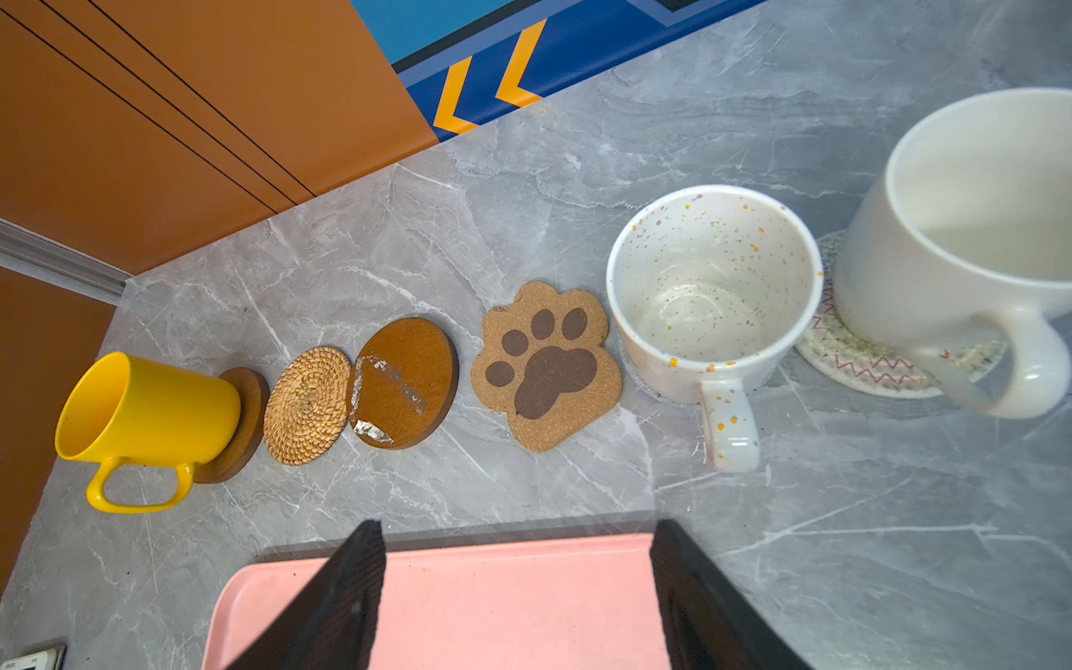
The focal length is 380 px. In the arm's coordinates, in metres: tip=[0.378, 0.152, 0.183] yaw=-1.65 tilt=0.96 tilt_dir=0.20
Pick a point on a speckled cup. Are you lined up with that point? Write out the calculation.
Speckled cup: pixel (713, 283)
Going straight down, the gripper lands at: (618, 521)
Error right in the image ≈ 0.082 m
Error up in the image ≈ 0.135 m
Image right, in the arm's axes = (cos(yaw), sin(yaw)) = (cos(-1.65), sin(-1.65)) = (-0.079, -0.997)
Image up, in the arm's axes = (-sin(yaw), cos(yaw)) = (0.997, -0.079)
Move = error right × image right + error up × image up = 0.082 × (-0.079, -0.997) + 0.135 × (0.997, -0.079) = (0.128, -0.092) m
Target = tip + move = (0.378, 0.152) + (0.128, -0.092) = (0.506, 0.060) m
Length of the move = √(0.128² + (-0.092)²) = 0.158 m
Lined up (within 0.02 m)? 0.158 ≥ 0.02, so no
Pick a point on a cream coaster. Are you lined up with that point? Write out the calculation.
Cream coaster: pixel (858, 359)
Going straight down, the gripper lands at: (618, 521)
Error right in the image ≈ 0.148 m
Error up in the image ≈ 0.080 m
Image right, in the arm's axes = (cos(yaw), sin(yaw)) = (cos(-1.65), sin(-1.65)) = (-0.079, -0.997)
Image up, in the arm's axes = (-sin(yaw), cos(yaw)) = (0.997, -0.079)
Move = error right × image right + error up × image up = 0.148 × (-0.079, -0.997) + 0.080 × (0.997, -0.079) = (0.068, -0.154) m
Target = tip + move = (0.378, 0.152) + (0.068, -0.154) = (0.446, -0.002) m
Length of the move = √(0.068² + (-0.154)²) = 0.168 m
Lined up (within 0.02 m)? 0.168 ≥ 0.02, so no
